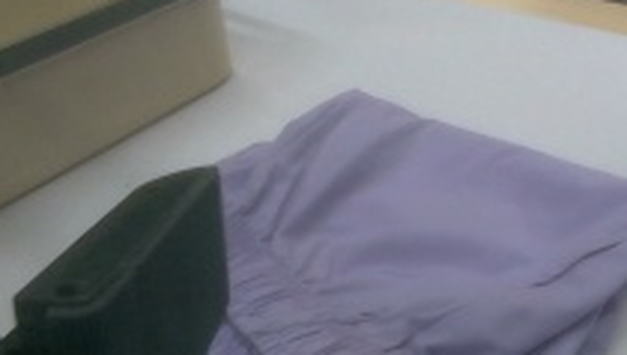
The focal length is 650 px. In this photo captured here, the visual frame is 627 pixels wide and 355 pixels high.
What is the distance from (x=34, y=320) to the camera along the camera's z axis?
0.221 feet

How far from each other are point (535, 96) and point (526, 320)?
0.686ft

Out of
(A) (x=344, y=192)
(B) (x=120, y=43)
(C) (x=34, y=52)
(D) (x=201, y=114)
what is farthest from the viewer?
(D) (x=201, y=114)

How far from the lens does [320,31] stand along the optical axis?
0.53 metres

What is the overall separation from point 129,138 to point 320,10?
0.21 metres

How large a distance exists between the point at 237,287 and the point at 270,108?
0.19m

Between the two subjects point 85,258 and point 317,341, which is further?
point 317,341

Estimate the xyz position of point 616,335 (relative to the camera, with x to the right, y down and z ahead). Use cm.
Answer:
(12.7, 6.7, 25.8)

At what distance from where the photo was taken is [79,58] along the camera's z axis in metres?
0.40

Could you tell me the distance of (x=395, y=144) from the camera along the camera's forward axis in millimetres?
367

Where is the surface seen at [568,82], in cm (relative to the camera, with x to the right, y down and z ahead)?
(17.2, -6.4, 41.7)

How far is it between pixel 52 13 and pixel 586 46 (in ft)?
1.41

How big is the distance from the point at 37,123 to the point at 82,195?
48 mm

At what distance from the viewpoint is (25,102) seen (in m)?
0.39

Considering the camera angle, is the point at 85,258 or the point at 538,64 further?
the point at 538,64

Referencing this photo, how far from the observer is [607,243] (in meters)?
0.27

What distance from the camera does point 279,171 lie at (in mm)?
342

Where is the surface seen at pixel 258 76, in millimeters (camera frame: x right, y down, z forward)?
(-39, -75, 488)

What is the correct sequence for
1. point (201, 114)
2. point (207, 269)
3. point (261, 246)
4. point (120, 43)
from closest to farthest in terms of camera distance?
1. point (207, 269)
2. point (261, 246)
3. point (120, 43)
4. point (201, 114)

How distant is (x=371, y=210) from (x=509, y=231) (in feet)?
0.23

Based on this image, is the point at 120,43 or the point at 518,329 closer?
the point at 518,329

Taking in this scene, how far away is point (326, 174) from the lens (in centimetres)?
34.6

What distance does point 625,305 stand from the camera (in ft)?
0.88
